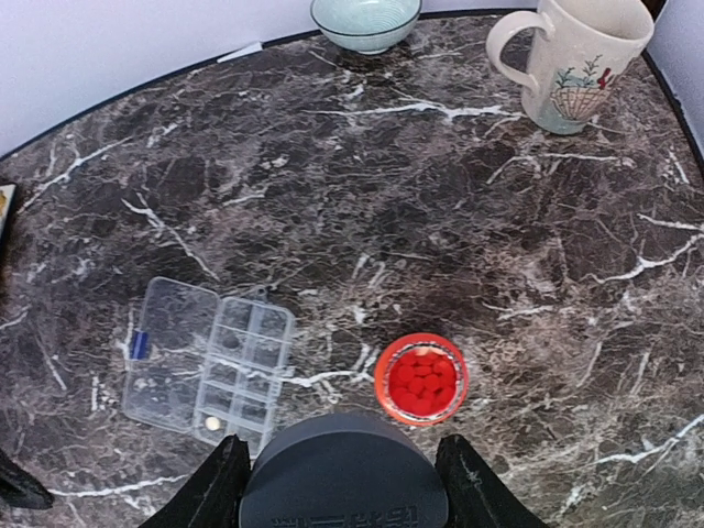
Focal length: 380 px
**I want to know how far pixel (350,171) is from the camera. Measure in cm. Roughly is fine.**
around 33cm

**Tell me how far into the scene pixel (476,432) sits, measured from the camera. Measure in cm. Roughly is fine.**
around 26cm

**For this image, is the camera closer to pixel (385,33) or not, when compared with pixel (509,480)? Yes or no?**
no

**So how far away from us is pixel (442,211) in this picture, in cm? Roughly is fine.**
around 31cm

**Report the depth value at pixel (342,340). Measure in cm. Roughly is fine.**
around 30cm

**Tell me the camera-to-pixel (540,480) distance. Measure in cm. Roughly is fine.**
around 24cm

